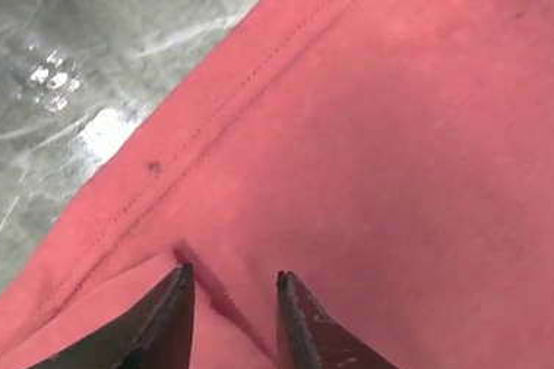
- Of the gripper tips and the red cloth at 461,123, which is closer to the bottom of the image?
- the gripper tips
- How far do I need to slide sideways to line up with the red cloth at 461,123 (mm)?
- 66 mm right
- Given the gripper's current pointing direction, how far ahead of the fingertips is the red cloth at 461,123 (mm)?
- 48 mm
